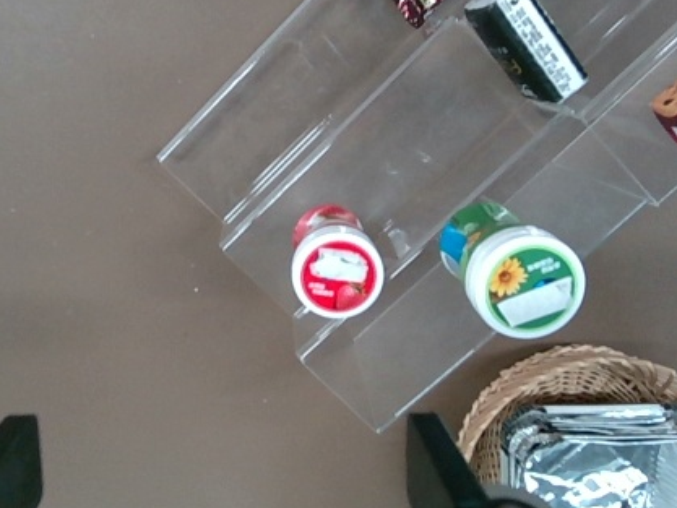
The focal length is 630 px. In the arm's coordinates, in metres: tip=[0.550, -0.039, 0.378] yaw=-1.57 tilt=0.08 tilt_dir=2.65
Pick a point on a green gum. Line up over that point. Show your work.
Green gum: pixel (521, 278)
Going straight down, the gripper lands at: (268, 195)
Gap right in the picture ~ 0.128 m
Gap up in the picture ~ -0.015 m
Picture right, in the arm's axes = (cos(yaw), sin(yaw)) = (cos(-1.57), sin(-1.57)) = (0.001, -1.000)
Picture up, in the arm's axes = (-sin(yaw), cos(yaw)) = (1.000, 0.001)
Move = gap right * picture right + gap up * picture up = 0.128 * (0.001, -1.000) + (-0.015) * (1.000, 0.001) = (-0.015, -0.128) m
Goal = tip + move = (0.550, -0.039) + (-0.015, -0.128) = (0.535, -0.167) m
Distance to move = sqrt((-0.015)**2 + (-0.128)**2) = 0.129 m
Lined up before the move (within 0.02 m)? 0.129 >= 0.02, so no
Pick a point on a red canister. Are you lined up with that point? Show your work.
Red canister: pixel (338, 266)
Going straight down, the gripper lands at: (268, 195)
Gap right in the picture ~ 0.044 m
Gap up in the picture ~ -0.027 m
Picture right, in the arm's axes = (cos(yaw), sin(yaw)) = (cos(-1.57), sin(-1.57)) = (0.001, -1.000)
Picture up, in the arm's axes = (-sin(yaw), cos(yaw)) = (1.000, 0.001)
Move = gap right * picture right + gap up * picture up = 0.044 * (0.001, -1.000) + (-0.027) * (1.000, 0.001) = (-0.027, -0.044) m
Goal = tip + move = (0.550, -0.039) + (-0.027, -0.044) = (0.523, -0.083) m
Distance to move = sqrt((-0.027)**2 + (-0.044)**2) = 0.052 m
Lined up (within 0.02 m)? 0.052 >= 0.02, so no
